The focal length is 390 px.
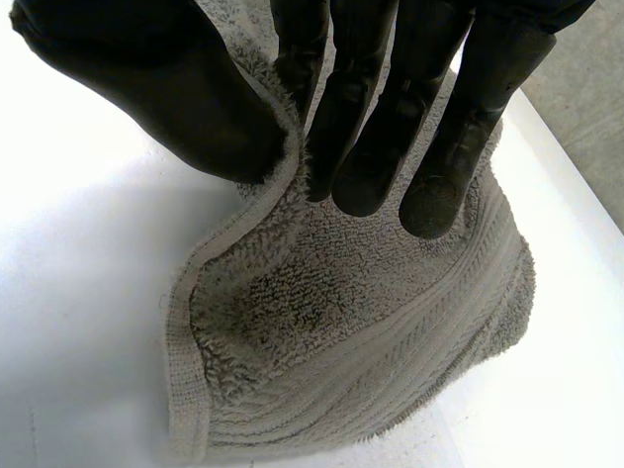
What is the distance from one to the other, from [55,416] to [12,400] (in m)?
0.01

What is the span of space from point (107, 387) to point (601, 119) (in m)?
0.72

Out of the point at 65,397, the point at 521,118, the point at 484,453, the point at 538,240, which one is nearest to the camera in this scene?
the point at 65,397

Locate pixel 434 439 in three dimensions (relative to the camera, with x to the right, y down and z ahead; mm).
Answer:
(56, 94, 178)

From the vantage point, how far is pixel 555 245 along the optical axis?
0.39 metres

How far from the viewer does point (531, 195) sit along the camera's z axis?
0.42 meters

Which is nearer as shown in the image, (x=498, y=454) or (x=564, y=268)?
(x=498, y=454)

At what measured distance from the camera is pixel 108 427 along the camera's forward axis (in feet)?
0.37

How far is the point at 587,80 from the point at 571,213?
26.9cm

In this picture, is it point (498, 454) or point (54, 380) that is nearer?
point (54, 380)

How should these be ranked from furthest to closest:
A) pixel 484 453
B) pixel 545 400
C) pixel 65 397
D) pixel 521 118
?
pixel 521 118 → pixel 545 400 → pixel 484 453 → pixel 65 397

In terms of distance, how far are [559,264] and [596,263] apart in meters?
0.10

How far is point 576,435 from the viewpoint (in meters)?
0.24

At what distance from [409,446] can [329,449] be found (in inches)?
1.82

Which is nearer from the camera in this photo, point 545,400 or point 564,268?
point 545,400

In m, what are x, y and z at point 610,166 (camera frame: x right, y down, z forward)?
(0.443, -0.100, 0.578)

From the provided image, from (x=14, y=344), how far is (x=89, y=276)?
2.8cm

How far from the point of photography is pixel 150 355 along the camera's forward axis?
12.6 cm

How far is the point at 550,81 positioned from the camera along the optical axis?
637 millimetres

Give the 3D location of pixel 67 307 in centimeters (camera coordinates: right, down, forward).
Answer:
(-7.7, 2.3, 12.1)

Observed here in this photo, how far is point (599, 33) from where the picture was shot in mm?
584

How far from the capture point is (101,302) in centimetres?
12.6

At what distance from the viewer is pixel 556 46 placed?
629 millimetres
